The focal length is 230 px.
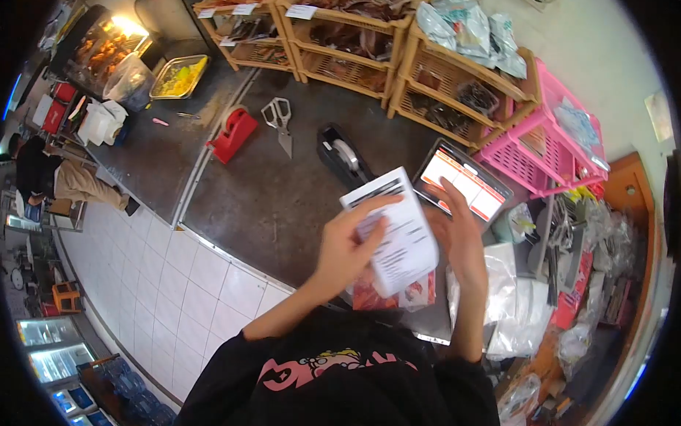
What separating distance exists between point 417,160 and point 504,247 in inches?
15.20

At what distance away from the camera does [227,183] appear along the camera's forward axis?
597 mm

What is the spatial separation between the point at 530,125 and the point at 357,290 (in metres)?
0.520

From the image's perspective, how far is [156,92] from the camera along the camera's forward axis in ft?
2.104

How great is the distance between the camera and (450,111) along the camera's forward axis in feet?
1.870

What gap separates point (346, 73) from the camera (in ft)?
2.021

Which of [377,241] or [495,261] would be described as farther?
[495,261]

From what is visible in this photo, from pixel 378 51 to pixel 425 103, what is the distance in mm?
228

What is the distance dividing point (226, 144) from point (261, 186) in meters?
0.166

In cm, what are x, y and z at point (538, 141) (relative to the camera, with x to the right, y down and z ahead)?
(51.5, -18.1, 39.0)

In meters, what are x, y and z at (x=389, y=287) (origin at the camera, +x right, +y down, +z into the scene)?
(0.060, 0.090, 0.258)

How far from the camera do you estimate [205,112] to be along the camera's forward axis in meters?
0.636

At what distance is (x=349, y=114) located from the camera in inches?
24.79

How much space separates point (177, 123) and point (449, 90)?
92.3 cm

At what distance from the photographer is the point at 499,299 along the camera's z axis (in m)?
0.515

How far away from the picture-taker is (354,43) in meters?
0.448

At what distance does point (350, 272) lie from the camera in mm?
251

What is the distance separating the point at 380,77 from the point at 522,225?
57.9cm

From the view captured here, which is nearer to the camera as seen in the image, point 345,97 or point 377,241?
point 377,241

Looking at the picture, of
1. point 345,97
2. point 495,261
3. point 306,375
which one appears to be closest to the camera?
point 306,375

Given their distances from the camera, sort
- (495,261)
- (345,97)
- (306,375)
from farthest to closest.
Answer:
(345,97) → (495,261) → (306,375)

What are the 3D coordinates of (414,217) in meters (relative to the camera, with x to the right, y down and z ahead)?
(0.088, 0.006, 0.258)
